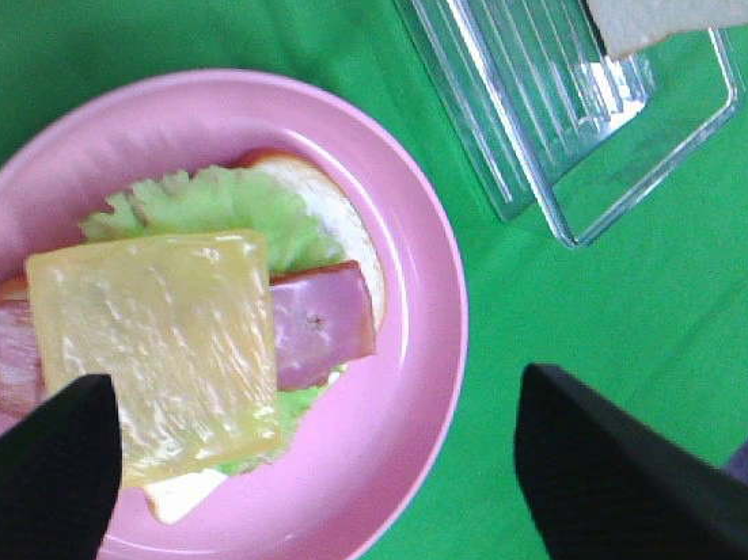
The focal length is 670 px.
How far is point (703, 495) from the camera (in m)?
0.077
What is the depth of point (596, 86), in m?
0.358
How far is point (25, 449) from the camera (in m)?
0.090
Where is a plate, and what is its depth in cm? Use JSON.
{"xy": [280, 528], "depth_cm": 29.3}
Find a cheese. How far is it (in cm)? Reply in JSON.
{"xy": [164, 313], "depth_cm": 23.8}
